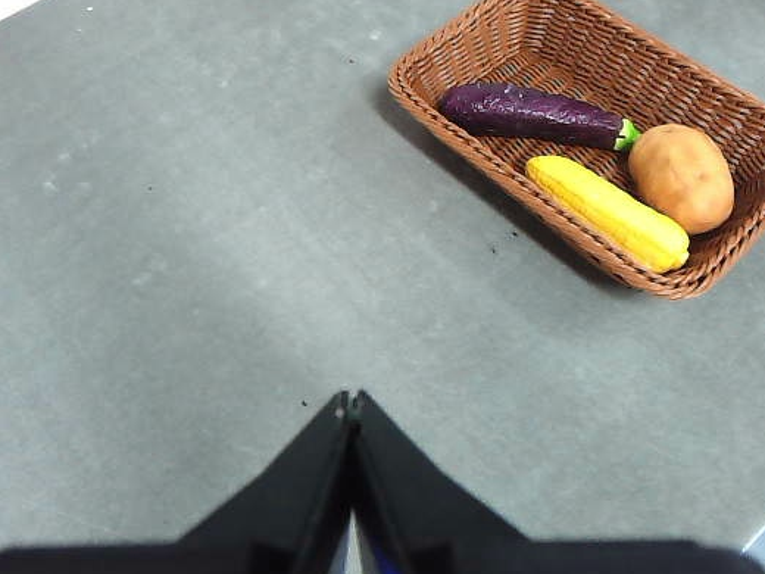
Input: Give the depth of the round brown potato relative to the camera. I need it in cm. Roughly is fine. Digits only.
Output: 49
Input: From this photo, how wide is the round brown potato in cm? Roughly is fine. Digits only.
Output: 9
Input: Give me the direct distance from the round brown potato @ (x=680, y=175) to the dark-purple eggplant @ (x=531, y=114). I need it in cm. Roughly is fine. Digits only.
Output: 13
